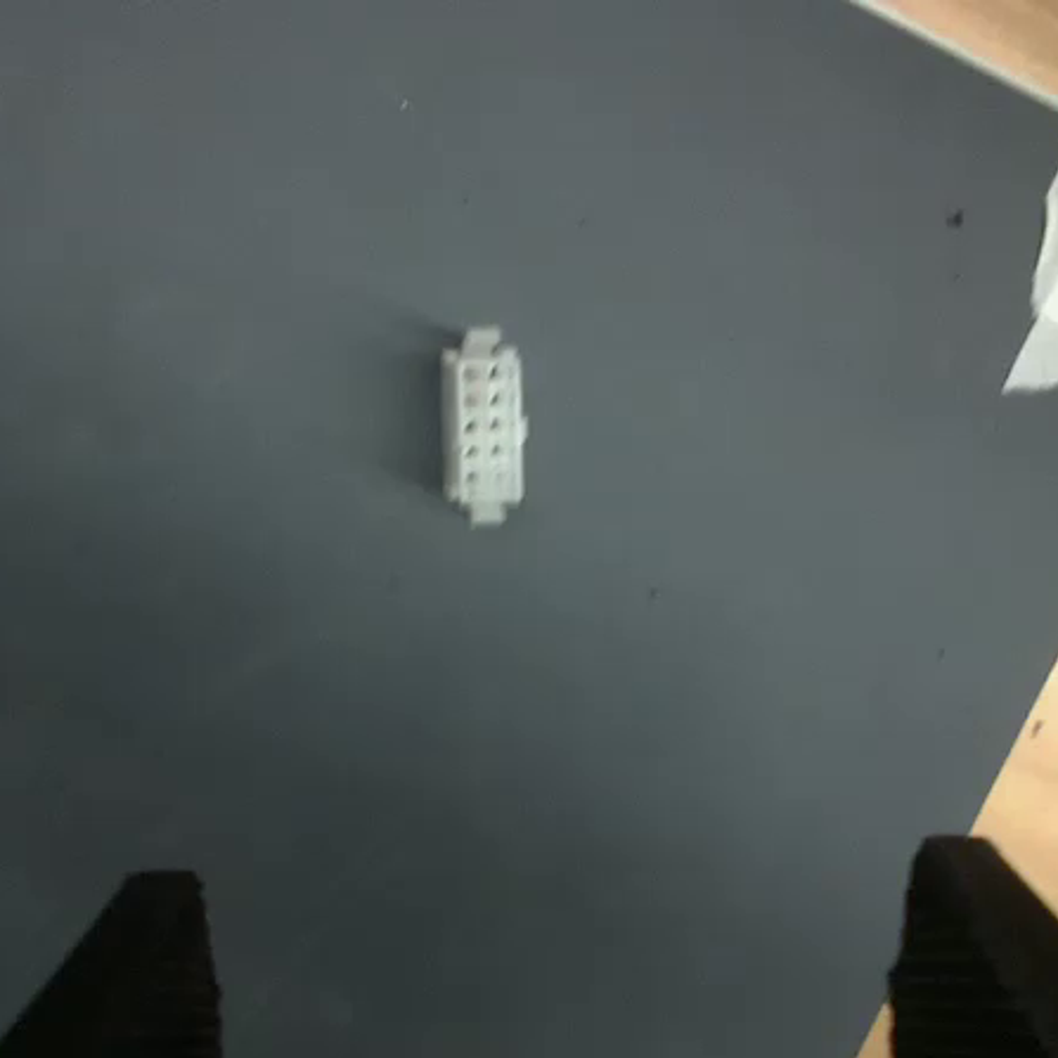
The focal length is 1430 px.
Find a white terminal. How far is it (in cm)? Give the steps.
Pixel: (484, 372)
Opposite edges: (479, 327), (489, 523)
Size in the image = √((489 - 479)² + (523 - 327)²) = 196 px
Real size ≈ 3.3 cm
Distance from the camera = focal length × real size / size in the image = 1430 × 3.3 / 196 = 24.1 cm
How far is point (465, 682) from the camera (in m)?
0.258
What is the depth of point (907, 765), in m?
0.269
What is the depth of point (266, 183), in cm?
23.9
